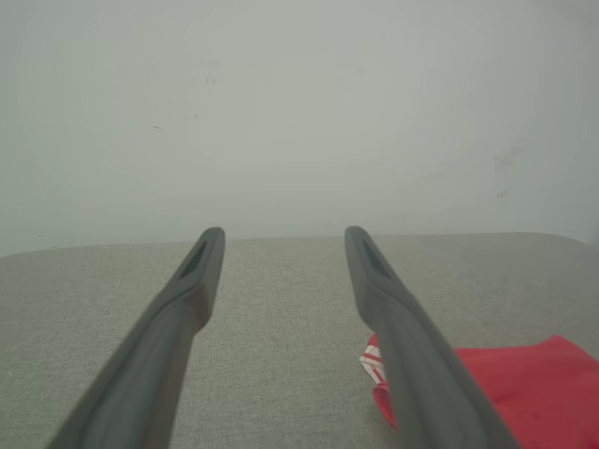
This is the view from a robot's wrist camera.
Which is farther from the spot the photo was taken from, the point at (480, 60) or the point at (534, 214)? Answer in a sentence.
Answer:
Of the point at (480, 60) and the point at (534, 214), the one with the larger depth is the point at (534, 214).
